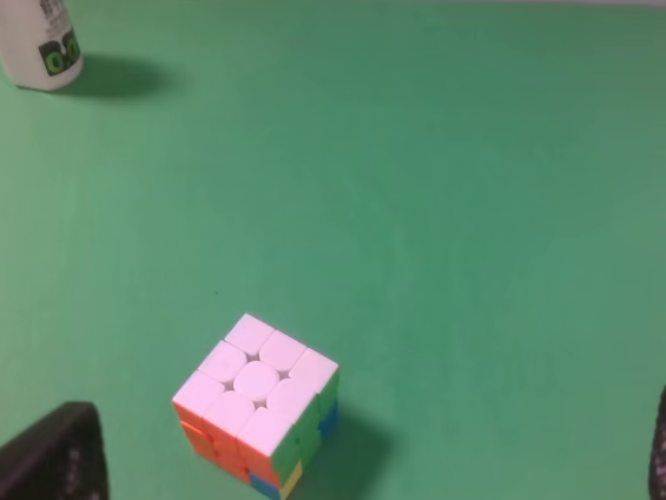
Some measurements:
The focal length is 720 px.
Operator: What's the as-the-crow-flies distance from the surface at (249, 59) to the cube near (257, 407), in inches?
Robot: 14 inches
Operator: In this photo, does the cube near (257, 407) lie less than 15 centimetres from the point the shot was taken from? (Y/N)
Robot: N
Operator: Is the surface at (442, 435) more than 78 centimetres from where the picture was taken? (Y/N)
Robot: N
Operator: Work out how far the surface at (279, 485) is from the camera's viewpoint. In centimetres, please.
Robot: 34 centimetres
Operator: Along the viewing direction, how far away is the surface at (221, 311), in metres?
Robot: 0.43 metres
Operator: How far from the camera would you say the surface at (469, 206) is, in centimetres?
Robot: 49 centimetres
